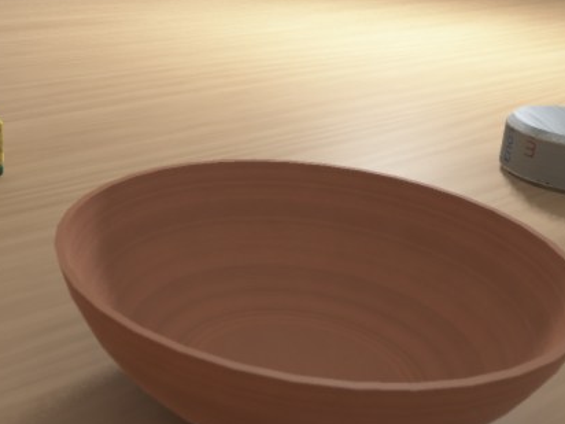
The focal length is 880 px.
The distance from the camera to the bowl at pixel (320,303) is 36.4 centimetres.
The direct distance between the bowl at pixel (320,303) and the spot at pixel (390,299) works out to 2.7 centimetres.
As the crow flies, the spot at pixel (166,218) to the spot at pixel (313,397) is 14.7 centimetres.
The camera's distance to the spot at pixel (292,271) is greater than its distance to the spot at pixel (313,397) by 14.6 centimetres.
